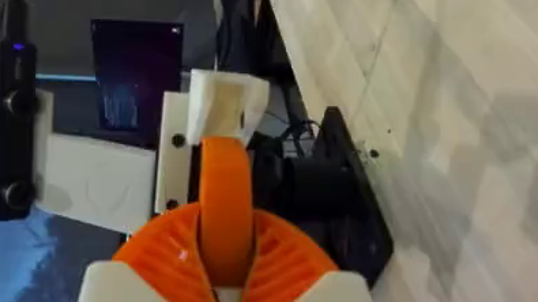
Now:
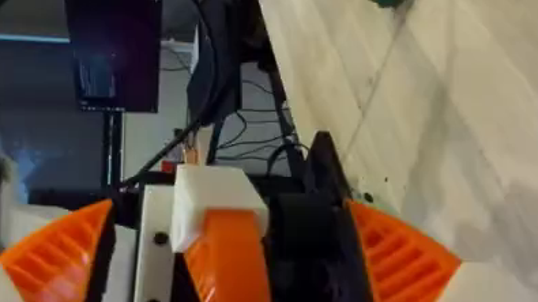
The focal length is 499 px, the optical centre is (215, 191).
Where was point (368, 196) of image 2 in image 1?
[373, 152]
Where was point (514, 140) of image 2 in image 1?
[496, 56]
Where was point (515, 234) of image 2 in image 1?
[501, 138]
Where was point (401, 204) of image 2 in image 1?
[402, 148]
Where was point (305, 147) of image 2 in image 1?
[316, 123]
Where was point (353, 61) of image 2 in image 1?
[358, 36]
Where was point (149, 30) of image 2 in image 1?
[170, 61]
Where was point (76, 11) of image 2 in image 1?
[104, 45]
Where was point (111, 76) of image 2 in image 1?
[133, 106]
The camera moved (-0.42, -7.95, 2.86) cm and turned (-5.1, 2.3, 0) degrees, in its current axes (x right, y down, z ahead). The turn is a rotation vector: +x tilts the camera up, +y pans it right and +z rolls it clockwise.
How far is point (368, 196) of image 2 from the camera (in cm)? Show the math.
In image 1: (373, 152)
Lens distortion: small
With the camera's turn undone = (373, 152) rotated by (5.1, -2.3, 0) degrees = (353, 108)
Disparity in y = 108 - 196 = -88 px
Pixels from centre = 108 - 191 = -83 px
Depth = (focal length * move down - pixels from centre * move ahead) / disparity = (499 * (-7.95) - (-83) * 2.86) / (-88) = (-3967.05 - (-237.38)) / (-88) = -3729.67 / (-88) = 42.4 cm
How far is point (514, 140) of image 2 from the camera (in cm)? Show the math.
In image 1: (496, 56)
Lens distortion: small
With the camera's turn undone = (496, 56) rotated by (5.1, -2.3, 0) degrees = (478, 11)
Disparity in y = 11 - 140 = -129 px
Pixels from centre = 11 - 191 = -180 px
Depth = (focal length * move down - pixels from centre * move ahead) / disparity = (499 * (-7.95) - (-180) * 2.86) / (-129) = (-3967.05 - (-514.8)) / (-129) = -3452.25 / (-129) = 26.8 cm
